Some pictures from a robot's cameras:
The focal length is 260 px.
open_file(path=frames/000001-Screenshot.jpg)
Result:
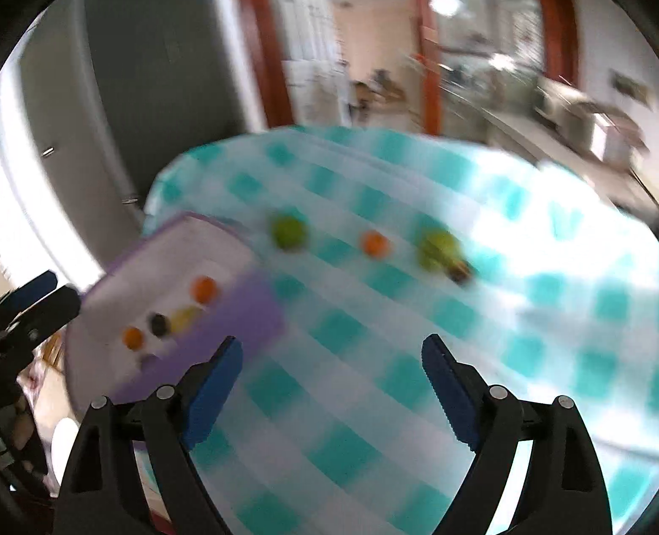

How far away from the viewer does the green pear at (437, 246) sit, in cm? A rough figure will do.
36 centimeters
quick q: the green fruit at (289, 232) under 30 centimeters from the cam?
no
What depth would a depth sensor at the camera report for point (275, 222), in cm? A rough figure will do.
48 centimeters
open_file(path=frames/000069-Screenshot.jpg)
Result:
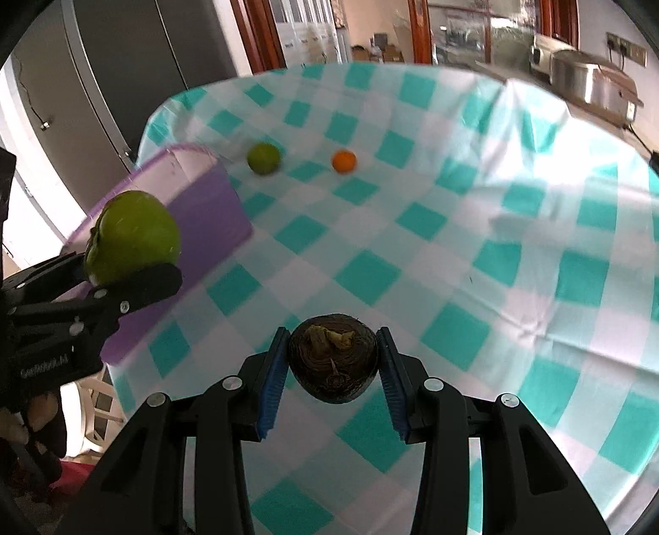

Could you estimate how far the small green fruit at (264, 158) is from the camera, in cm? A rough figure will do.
43 centimeters
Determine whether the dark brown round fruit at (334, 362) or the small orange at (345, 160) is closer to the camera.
the dark brown round fruit
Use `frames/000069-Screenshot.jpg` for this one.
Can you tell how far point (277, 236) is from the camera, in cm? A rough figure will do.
35 centimeters
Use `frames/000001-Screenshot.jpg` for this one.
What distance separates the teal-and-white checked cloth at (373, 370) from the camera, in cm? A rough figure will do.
30 centimeters
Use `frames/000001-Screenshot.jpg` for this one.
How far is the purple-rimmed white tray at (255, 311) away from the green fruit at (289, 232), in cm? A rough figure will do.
20 centimeters
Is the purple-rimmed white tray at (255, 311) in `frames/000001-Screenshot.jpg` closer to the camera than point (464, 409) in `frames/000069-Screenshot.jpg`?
no
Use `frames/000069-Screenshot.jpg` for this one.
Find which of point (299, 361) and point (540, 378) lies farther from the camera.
point (540, 378)
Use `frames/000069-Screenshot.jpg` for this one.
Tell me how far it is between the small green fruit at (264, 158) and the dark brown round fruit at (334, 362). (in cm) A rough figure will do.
42 centimeters
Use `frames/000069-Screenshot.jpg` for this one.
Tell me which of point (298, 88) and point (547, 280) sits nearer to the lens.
point (547, 280)
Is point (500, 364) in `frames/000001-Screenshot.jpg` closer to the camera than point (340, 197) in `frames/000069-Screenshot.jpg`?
yes
